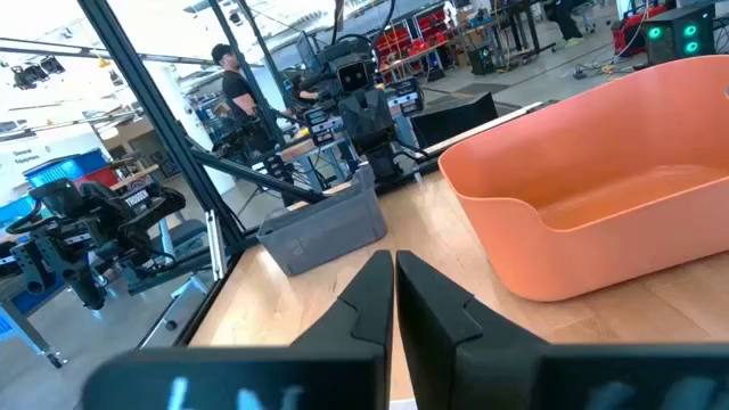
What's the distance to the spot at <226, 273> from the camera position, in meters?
0.709 m
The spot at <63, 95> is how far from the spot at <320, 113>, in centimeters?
513.0 cm
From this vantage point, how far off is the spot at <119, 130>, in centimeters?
442.8 cm
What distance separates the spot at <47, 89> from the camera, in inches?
164.1 in
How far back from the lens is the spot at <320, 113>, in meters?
0.598 m
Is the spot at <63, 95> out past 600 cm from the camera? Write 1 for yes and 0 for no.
0
